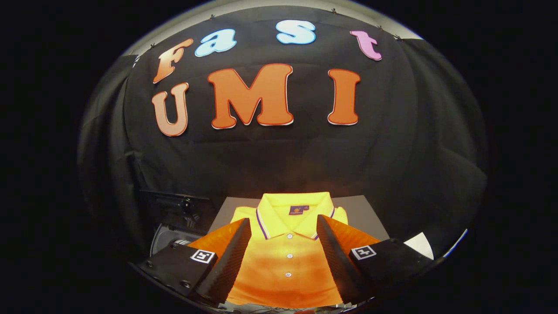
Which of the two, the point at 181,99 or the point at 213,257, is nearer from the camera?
the point at 213,257

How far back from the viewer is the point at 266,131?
0.626 metres

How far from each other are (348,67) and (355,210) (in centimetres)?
68.3

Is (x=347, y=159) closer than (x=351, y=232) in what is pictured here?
No

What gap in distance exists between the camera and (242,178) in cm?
75.4

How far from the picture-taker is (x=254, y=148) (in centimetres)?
66.6

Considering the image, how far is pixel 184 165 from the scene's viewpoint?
73.3 cm

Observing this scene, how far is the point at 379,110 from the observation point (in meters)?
0.554

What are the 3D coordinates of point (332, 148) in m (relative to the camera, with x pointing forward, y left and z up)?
(0.661, -0.239, 0.079)

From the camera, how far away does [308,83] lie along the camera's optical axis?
517 mm

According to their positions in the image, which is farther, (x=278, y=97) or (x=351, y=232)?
(x=278, y=97)

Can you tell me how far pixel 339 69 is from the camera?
1.557 feet

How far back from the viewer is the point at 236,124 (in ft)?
1.997

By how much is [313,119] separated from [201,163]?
25.63 inches

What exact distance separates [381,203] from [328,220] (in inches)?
41.17

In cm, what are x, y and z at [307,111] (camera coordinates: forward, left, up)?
(58.0, -10.5, 25.4)

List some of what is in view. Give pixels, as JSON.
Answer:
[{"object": "folded yellow polo shirt", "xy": [285, 244]}, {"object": "washing machine", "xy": [168, 238]}]

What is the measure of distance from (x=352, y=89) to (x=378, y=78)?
202 mm
